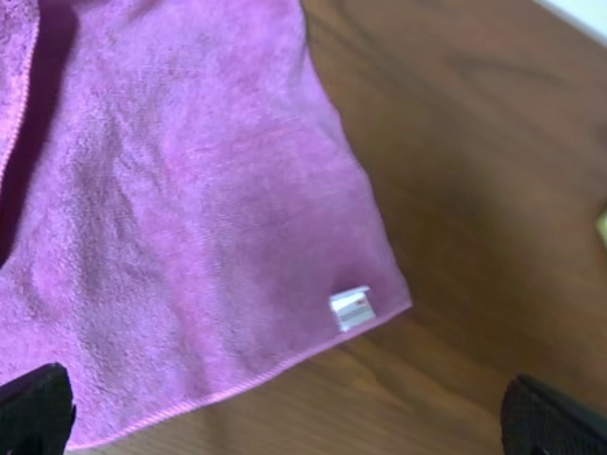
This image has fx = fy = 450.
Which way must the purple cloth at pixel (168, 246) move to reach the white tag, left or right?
Right

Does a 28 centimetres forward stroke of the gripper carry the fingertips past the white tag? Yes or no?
Yes

